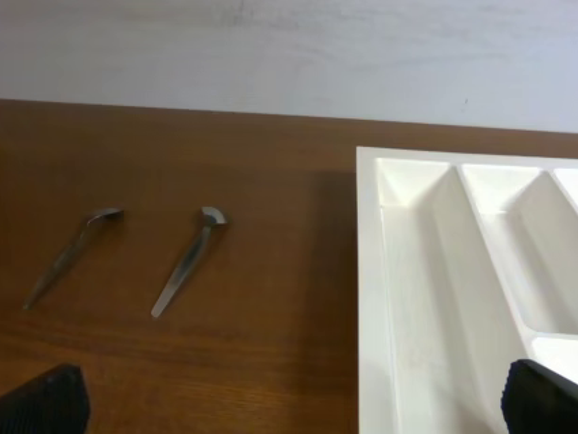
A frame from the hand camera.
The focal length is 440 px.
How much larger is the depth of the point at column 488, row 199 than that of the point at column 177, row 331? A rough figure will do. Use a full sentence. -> Taking the point at column 177, row 331 as the reference, the point at column 488, row 199 is farther away by 0.10m.
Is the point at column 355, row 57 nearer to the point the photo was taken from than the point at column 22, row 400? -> No
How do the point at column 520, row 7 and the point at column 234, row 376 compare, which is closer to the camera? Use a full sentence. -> Comparing the point at column 520, row 7 and the point at column 234, row 376, the smaller distance from the camera belongs to the point at column 234, row 376.
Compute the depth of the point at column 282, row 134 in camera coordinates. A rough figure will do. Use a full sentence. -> The point at column 282, row 134 lies at roughly 0.57m from the camera.
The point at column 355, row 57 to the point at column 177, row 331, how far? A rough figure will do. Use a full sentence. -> As the crow flies, the point at column 355, row 57 to the point at column 177, row 331 is 0.41m.
